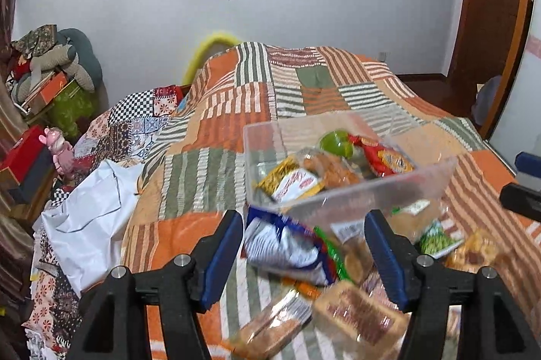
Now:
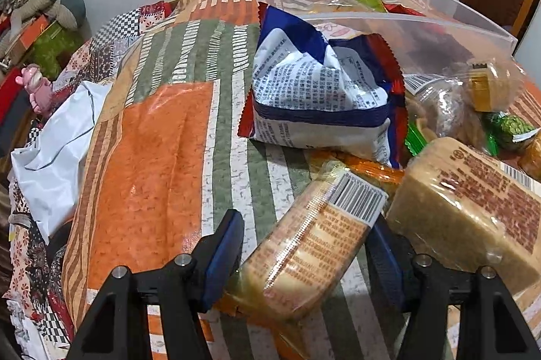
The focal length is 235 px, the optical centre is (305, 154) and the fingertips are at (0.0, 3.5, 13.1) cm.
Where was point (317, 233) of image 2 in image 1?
[275, 322]
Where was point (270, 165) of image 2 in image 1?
[259, 279]
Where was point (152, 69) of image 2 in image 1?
[176, 193]
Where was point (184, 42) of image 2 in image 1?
[198, 172]
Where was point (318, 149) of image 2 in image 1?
[283, 276]
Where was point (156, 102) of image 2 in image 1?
[183, 224]
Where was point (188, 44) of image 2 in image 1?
[202, 175]
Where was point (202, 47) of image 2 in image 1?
[212, 183]
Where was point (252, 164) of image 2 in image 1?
[249, 278]
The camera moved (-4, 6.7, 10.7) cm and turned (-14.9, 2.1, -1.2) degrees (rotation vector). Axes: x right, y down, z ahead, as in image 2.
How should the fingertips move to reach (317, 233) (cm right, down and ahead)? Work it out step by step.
In image 1: (275, 322)
Lens distortion: too large to triangulate
Depth ≈ 8.8 cm
Right of the camera ≈ 0.5 cm
Down from the camera ≈ 3.1 cm
From the fingertips = (right, down, depth) - fingertips = (0.5, 3.1, 8.8) - (0.0, 3.5, 13.1) = (0.5, -0.4, -4.3) cm
If I closed now, would that point be between the fingertips? maybe
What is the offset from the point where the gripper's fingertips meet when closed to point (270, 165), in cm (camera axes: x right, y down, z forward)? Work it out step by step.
In image 1: (259, 279)
Lens distortion: too large to triangulate
Depth ≈ 14.3 cm
Right of the camera = (x - centre x) * depth / focal length = (270 - 305) * 14.3 / 235 = -2.1 cm
Down from the camera = (y - centre y) * depth / focal length = (165 - 154) * 14.3 / 235 = 0.7 cm
From the fingertips = (right, down, depth) - fingertips = (-2.1, 0.7, 14.3) - (0.0, 3.5, 13.1) = (-2.1, -2.8, 1.2) cm
If I closed now, would that point be between the fingertips? no
